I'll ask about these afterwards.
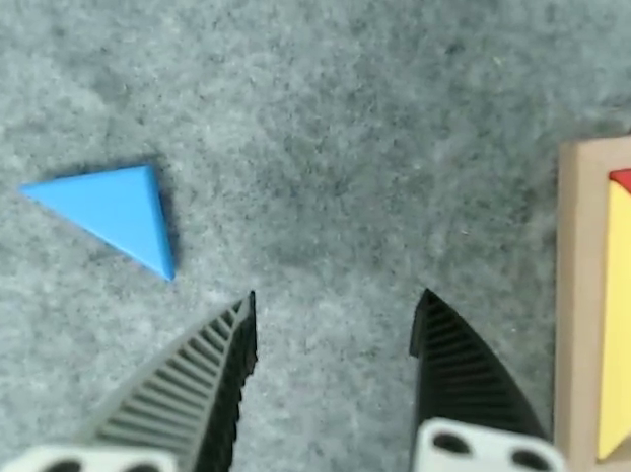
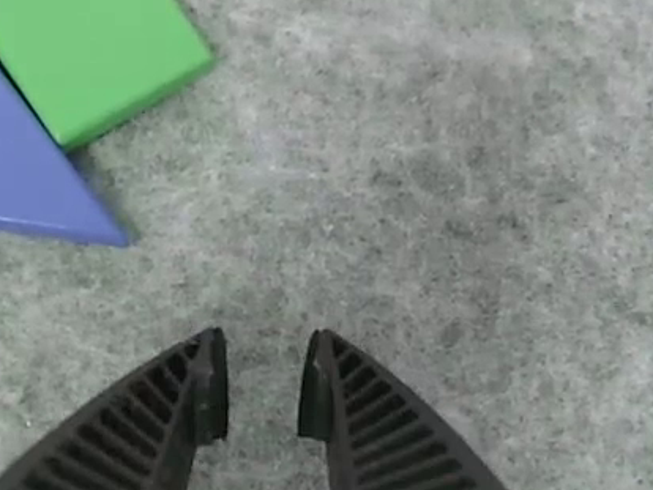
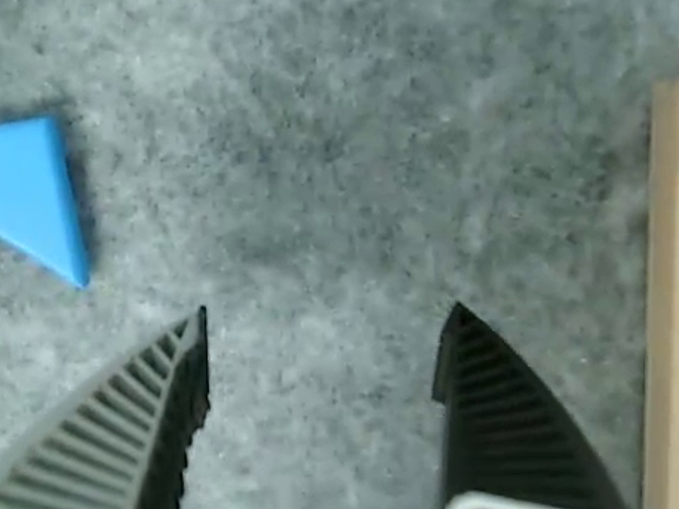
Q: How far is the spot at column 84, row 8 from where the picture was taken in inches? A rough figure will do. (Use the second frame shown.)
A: 5
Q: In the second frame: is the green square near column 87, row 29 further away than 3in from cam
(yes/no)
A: yes
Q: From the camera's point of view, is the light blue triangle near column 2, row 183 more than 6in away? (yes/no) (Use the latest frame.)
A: no
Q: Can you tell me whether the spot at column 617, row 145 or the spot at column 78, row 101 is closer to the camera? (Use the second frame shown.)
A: spot at column 78, row 101
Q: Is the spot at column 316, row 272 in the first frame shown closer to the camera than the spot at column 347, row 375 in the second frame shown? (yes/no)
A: no
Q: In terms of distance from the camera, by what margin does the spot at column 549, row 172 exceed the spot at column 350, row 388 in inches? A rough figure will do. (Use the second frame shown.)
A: 2
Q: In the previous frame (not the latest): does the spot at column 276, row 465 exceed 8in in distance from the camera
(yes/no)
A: no
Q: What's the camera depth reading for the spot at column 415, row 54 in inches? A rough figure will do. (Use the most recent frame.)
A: 5
